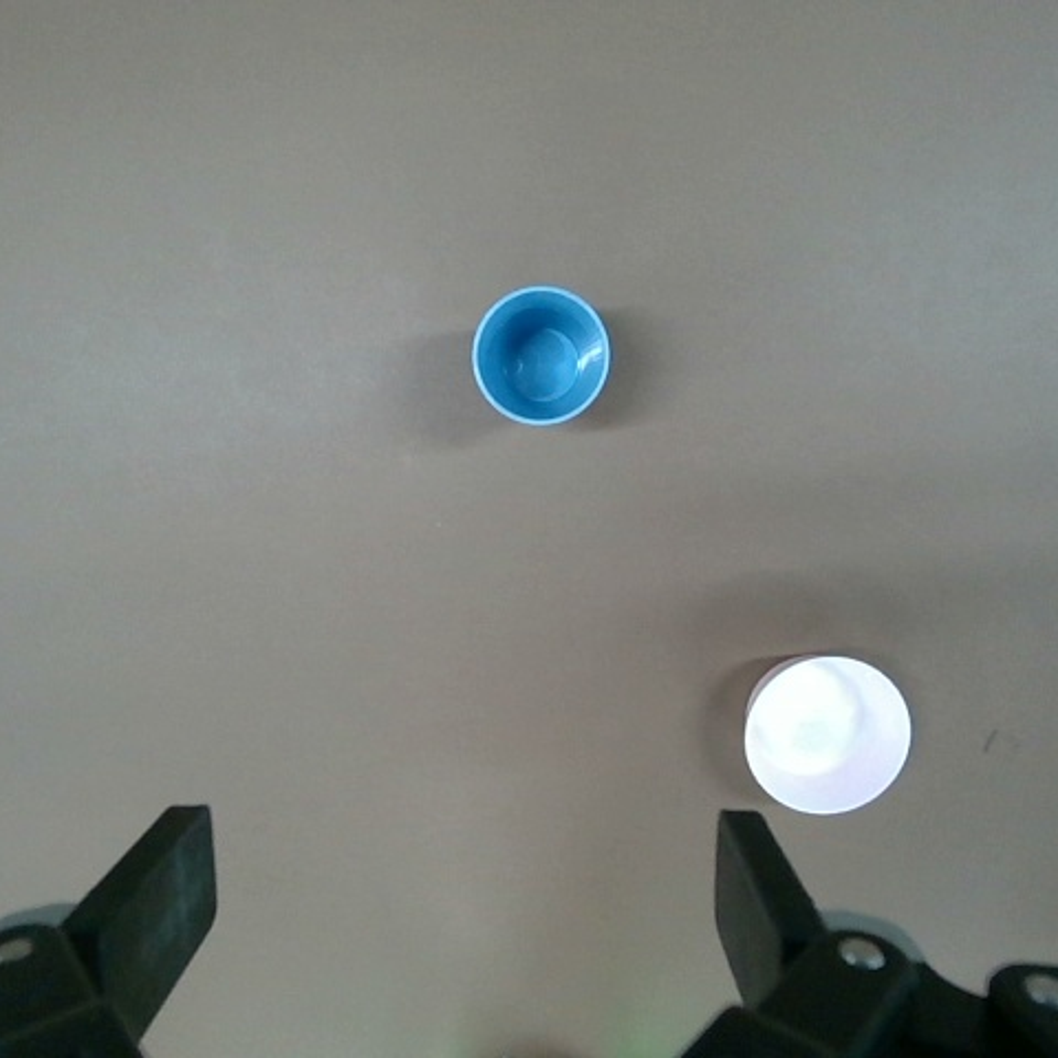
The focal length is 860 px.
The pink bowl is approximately 12.5 centimetres in width.
